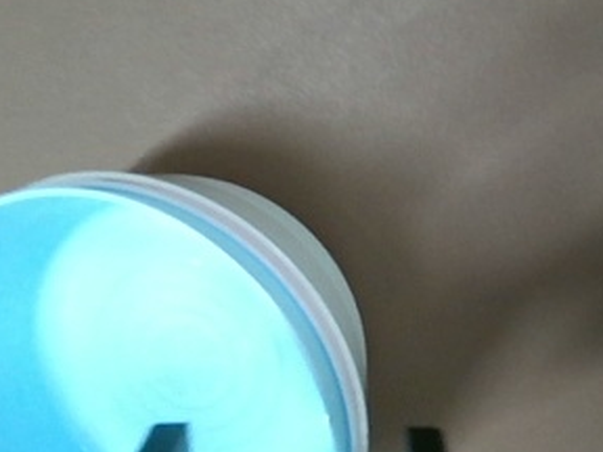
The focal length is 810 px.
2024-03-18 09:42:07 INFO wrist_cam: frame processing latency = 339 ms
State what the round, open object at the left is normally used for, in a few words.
Holding food or other items
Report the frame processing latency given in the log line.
339 ms
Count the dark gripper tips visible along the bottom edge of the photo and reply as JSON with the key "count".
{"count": 2}
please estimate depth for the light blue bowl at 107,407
Its depth is about 25.2 cm.
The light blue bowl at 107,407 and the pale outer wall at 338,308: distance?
roughly 8.5 cm
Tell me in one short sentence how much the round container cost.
The photo can't show what the container cost.
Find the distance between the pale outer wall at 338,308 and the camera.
Maybe 21.4 cm.
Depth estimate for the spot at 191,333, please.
It's roughly 24.0 cm from the lens.
